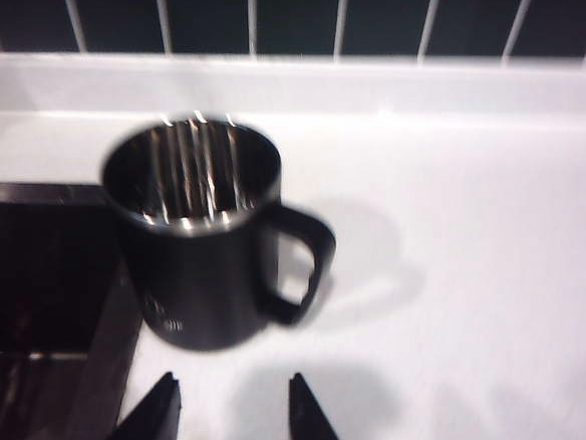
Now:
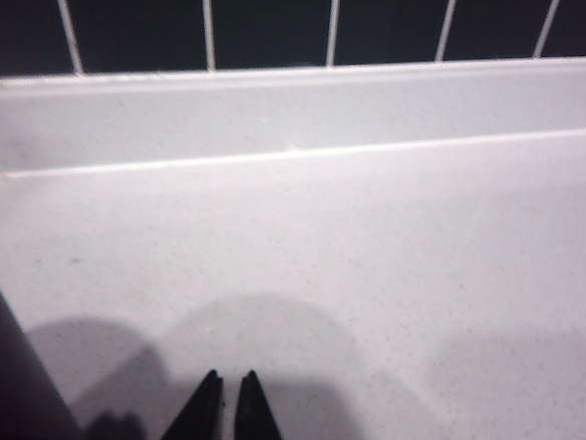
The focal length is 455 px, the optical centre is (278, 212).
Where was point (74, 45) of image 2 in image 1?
[253, 37]
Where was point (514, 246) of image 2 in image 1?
[534, 193]
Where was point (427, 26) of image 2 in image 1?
[499, 30]
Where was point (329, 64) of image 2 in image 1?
[421, 54]
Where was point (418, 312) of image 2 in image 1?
[453, 223]
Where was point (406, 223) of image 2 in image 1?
[460, 171]
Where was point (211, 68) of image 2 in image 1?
[336, 54]
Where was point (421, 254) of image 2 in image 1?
[465, 191]
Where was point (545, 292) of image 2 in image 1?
[545, 223]
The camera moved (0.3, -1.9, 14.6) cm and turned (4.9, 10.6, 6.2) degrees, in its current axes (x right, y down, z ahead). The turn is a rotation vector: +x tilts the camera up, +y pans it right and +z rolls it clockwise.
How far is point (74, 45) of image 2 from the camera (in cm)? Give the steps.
Same point in image 1: (253, 37)
Lens distortion: small
With the camera's turn undone = (253, 37) rotated by (-4.9, -10.6, -6.2) degrees = (152, 84)
Disparity in x = 152 − 74 = 78 px
Pixels from centre = 152 − 278 = -126 px
Depth = (focal length × move right − pixels from centre × move ahead) / disparity = (455 × 0.3 − (-126) × 14.6) / 78 = (136.5 − (-1839.6)) / 78 = 1976.1 / 78 = 25.3 cm
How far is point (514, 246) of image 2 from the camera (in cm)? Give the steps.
Same point in image 1: (534, 193)
Lens distortion: small
With the camera's turn undone = (534, 193) rotated by (-4.9, -10.6, -6.2) degrees = (431, 211)
Disparity in x = 431 − 514 = -83 px
Pixels from centre = 431 − 278 = 153 px
Depth = (focal length × move right − pixels from centre × move ahead) / disparity = (455 × 0.3 − 153 × 14.6) / (-83) = (136.5 − 2233.8) / (-83) = -2097.3 / (-83) = 25.3 cm
